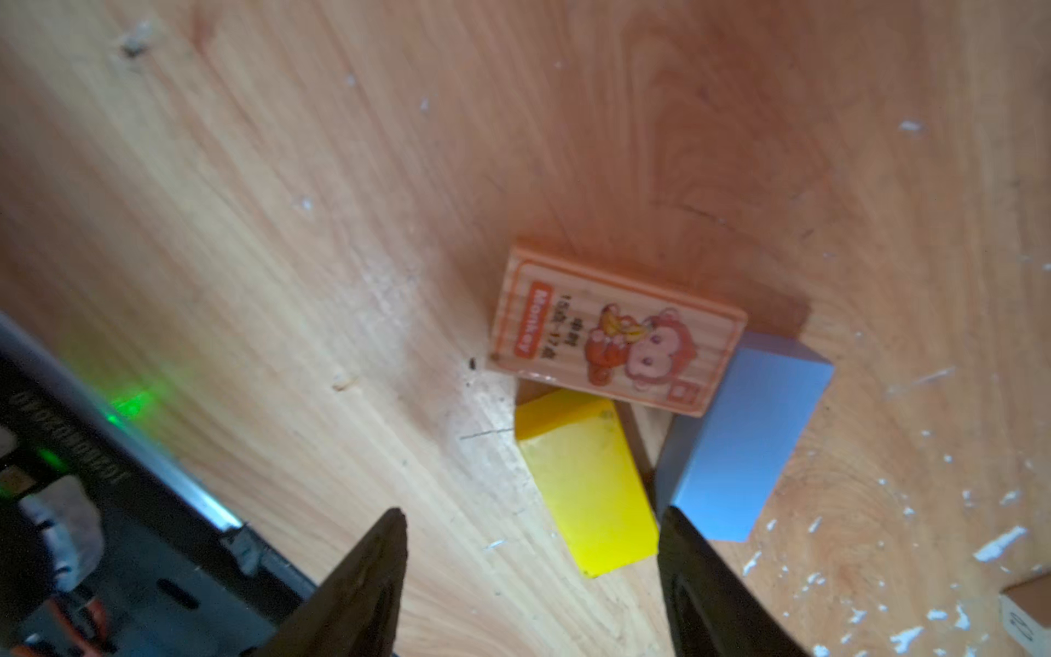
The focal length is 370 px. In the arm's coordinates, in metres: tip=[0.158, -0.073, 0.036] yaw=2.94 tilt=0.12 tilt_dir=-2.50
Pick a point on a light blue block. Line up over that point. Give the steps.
Light blue block: pixel (728, 450)
Spot straight below the gripper: (529, 491)
Gap right in the picture ≈ 0.056 m
Gap up in the picture ≈ 0.010 m
Picture right, in the arm's axes = (cos(yaw), sin(yaw)) = (cos(2.94), sin(2.94)) = (-0.980, 0.200)
Picture up, in the arm's axes = (-sin(yaw), cos(yaw)) = (-0.200, -0.980)
Move = gap right * picture right + gap up * picture up = 0.056 * (-0.980, 0.200) + 0.010 * (-0.200, -0.980) = (-0.057, 0.001) m
Target = tip + move = (0.158, -0.073) + (-0.057, 0.001) = (0.101, -0.072) m
Distance to move = sqrt((-0.057)^2 + 0.001^2) = 0.057 m
Already lined up (within 0.02 m)? 0.057 >= 0.02, so no
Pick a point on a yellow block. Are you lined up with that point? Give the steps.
Yellow block: pixel (567, 427)
Spot straight below the gripper: (529, 491)
Gap right in the picture ≈ 0.010 m
Gap up in the picture ≈ 0.019 m
Picture right, in the arm's axes = (cos(yaw), sin(yaw)) = (cos(2.94), sin(2.94)) = (-0.980, 0.200)
Picture up, in the arm's axes = (-sin(yaw), cos(yaw)) = (-0.200, -0.980)
Move = gap right * picture right + gap up * picture up = 0.010 * (-0.980, 0.200) + 0.019 * (-0.200, -0.980) = (-0.014, -0.017) m
Target = tip + move = (0.158, -0.073) + (-0.014, -0.017) = (0.144, -0.090) m
Distance to move = sqrt((-0.014)^2 + (-0.017)^2) = 0.022 m
Lined up (within 0.02 m)? 0.022 >= 0.02, so no
